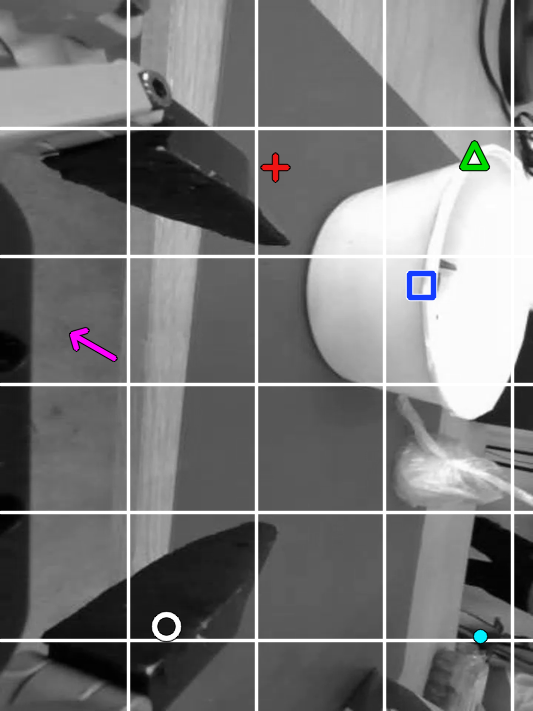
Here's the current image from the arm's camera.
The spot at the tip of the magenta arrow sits 99.1 centimeters from the camera.
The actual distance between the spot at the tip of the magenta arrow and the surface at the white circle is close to 99.2 centimeters.
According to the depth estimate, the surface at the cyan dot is 202.9 centimeters from the camera.
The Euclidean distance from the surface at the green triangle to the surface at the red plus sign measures 10.4 centimeters.
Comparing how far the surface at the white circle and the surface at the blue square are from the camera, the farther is the surface at the blue square.
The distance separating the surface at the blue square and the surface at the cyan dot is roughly 260.2 centimeters.
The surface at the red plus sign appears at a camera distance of 25.9 centimeters.
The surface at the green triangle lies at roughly 24.5 centimeters from the camera.
